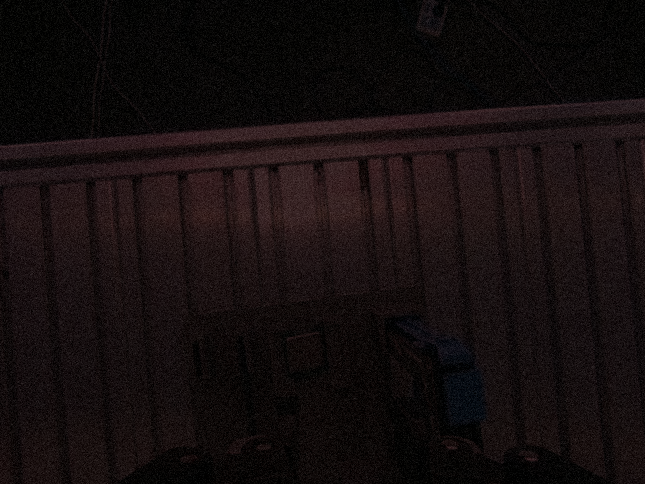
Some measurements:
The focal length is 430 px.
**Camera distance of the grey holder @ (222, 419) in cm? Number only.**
35.8

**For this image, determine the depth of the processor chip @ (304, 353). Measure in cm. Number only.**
35.5

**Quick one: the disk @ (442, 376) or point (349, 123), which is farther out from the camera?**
point (349, 123)

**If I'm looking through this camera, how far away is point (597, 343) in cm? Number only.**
38.7

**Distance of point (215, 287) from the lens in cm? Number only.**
37.3

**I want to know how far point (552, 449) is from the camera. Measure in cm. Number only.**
37.6

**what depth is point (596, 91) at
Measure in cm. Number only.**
128.4

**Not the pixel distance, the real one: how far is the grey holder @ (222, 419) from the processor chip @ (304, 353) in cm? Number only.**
9.1

